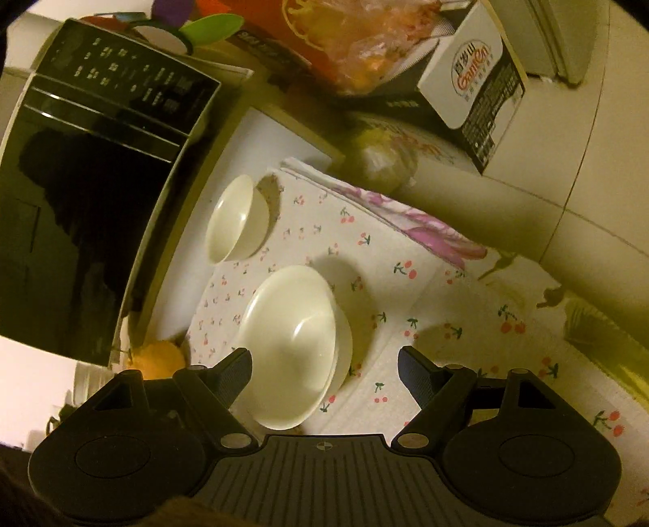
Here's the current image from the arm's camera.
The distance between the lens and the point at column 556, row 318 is 11.8 cm.
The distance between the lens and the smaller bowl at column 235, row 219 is 37.3 cm.
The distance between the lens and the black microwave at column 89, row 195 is 26.0 cm.
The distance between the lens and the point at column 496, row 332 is 13.7 cm.
